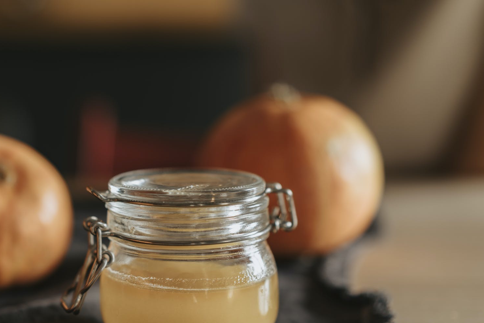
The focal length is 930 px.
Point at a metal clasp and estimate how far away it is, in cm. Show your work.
Pixel: (89, 264)
Opposite edges: (72, 313), (104, 222)
Span in the image = sqrt((104 - 72)**2 + (313 - 222)**2) = 96 px
Physical span ~ 4.7 cm
Depth = focal length * physical span / span in the image = 930 * 4.7 / 96 = 45.5 cm
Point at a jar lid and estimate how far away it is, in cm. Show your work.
Pixel: (184, 187)
Opposite edges: (89, 189), (264, 185)
Span in the image = sqrt((264 - 89)**2 + (189 - 185)**2) = 175 px
Physical span ~ 8.4 cm
Depth = focal length * physical span / span in the image = 930 * 8.4 / 175 = 44.6 cm
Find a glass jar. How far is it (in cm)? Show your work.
Pixel: (185, 261)
Opposite edges: (68, 311), (293, 209)
Span in the image = sqrt((293 - 68)**2 + (311 - 209)**2) = 247 px
Physical span ~ 11.6 cm
Depth = focal length * physical span / span in the image = 930 * 11.6 / 247 = 43.7 cm
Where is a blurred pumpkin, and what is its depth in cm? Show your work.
Pixel: (305, 163)
Opposite edges: (237, 106), (371, 221)
Span in the image = sqrt((371 - 237)**2 + (221 - 106)**2) = 177 px
Physical span ~ 11.9 cm
Depth = focal length * physical span / span in the image = 930 * 11.9 / 177 = 62.5 cm
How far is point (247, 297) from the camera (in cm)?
43.0
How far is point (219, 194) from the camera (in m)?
0.428
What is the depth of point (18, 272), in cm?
54.8
